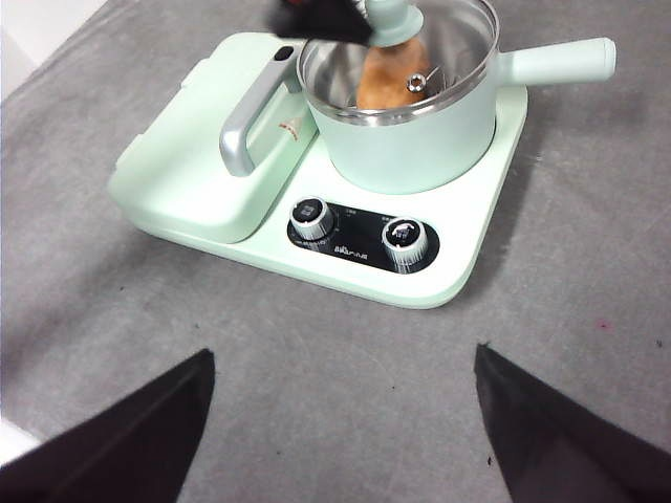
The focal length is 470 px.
Where does the potato at pixel (390, 74) sit laterally compared with the fingertips? Tell me briefly.

Something like 3.5 cm right.

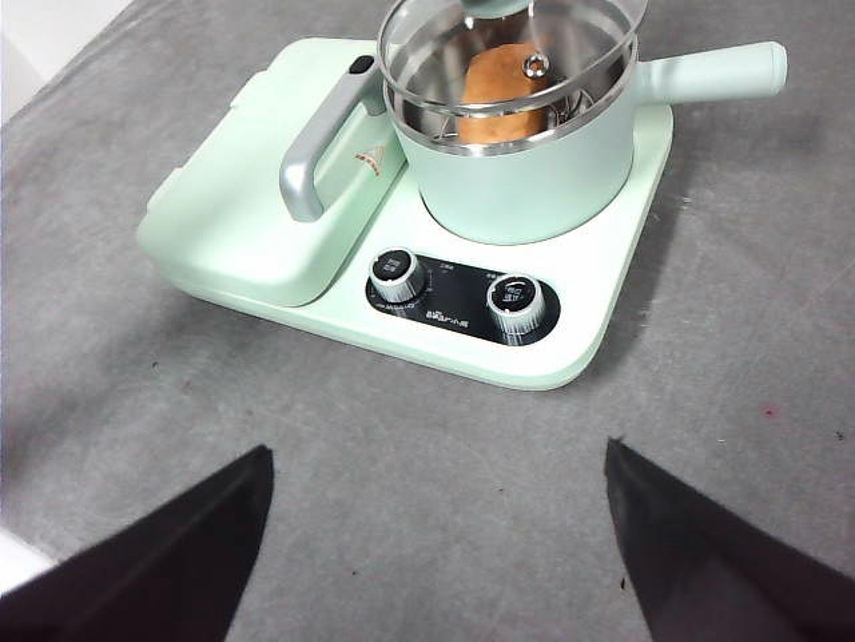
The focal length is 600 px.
Where does the orange-brown potato at pixel (500, 91) sit laterally compared with the fingertips? Tell me briefly.

Something like 3.7 cm right.

